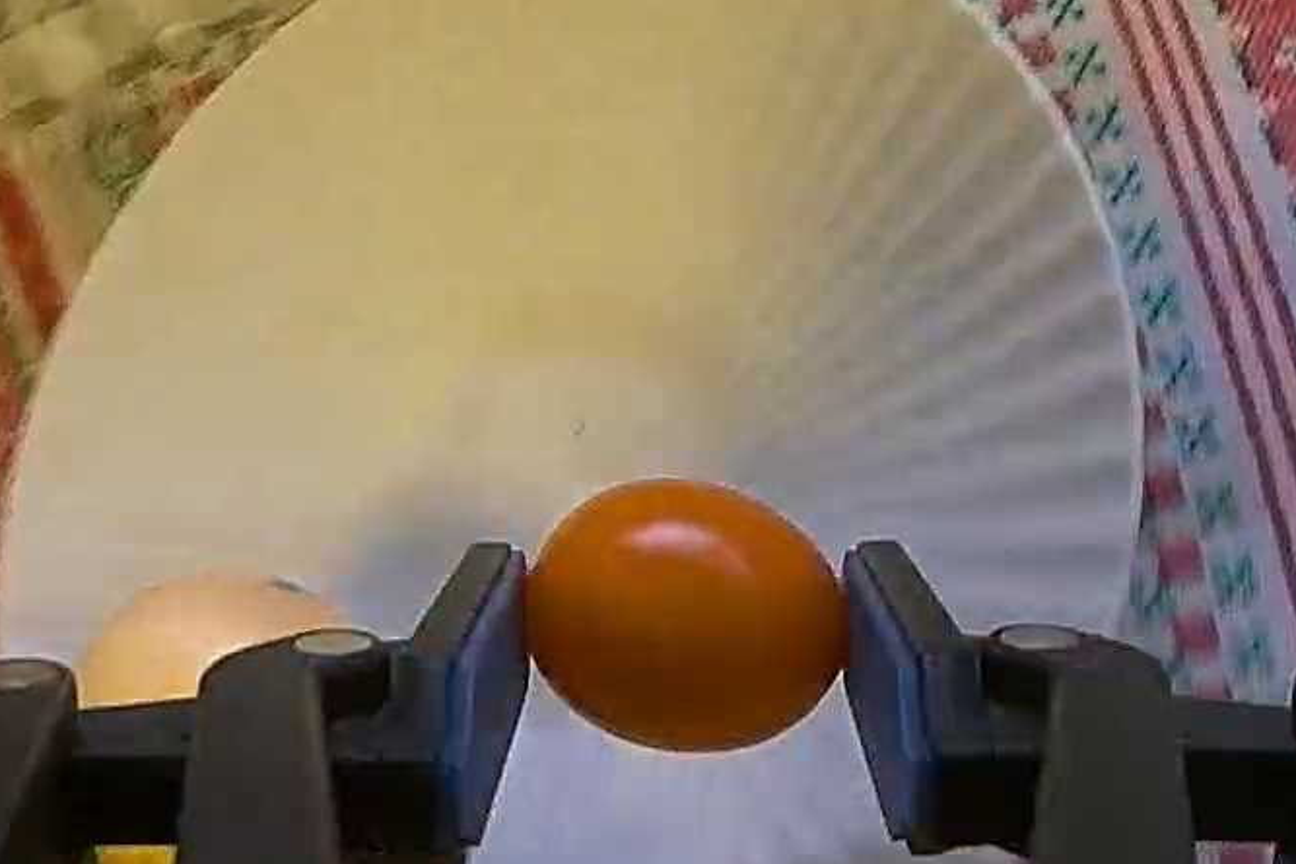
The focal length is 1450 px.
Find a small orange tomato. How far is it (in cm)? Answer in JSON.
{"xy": [688, 624], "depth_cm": 13.5}
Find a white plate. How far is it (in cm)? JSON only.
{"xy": [622, 177], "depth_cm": 24.9}
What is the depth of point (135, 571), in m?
0.259
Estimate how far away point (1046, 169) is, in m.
0.190
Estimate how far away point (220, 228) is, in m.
0.276
